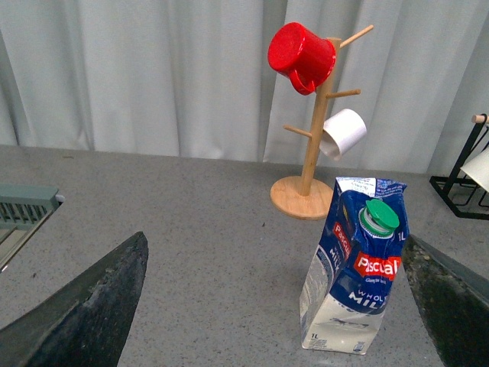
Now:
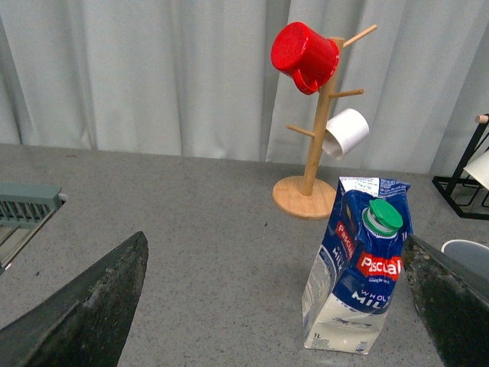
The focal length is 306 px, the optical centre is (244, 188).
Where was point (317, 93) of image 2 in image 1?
[314, 94]
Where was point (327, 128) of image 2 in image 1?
[324, 128]
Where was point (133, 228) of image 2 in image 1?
[130, 229]
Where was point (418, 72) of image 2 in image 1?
[415, 72]
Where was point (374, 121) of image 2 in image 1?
[372, 121]
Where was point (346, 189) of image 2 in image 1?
[343, 190]
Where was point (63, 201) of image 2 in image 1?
[60, 202]
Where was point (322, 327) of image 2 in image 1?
[320, 327]
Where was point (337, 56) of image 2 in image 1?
[333, 57]
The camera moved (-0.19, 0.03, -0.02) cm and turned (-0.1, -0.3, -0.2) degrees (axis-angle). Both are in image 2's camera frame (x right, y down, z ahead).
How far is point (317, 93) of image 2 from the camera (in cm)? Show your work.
In image 1: (314, 94)
Lens distortion: small
Without the rotation = (314, 94) rotated by (0.1, 0.3, 0.2) degrees = (316, 94)
Shift in x = 316 - 317 = -1 px, too small to triangulate
Depth ≈ 61.6 cm
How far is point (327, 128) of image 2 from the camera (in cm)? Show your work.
In image 1: (324, 128)
Lens distortion: small
Without the rotation = (324, 128) rotated by (0.1, 0.3, 0.2) degrees = (326, 128)
Shift in x = 326 - 327 = -1 px, too small to triangulate
Depth ≈ 52.0 cm
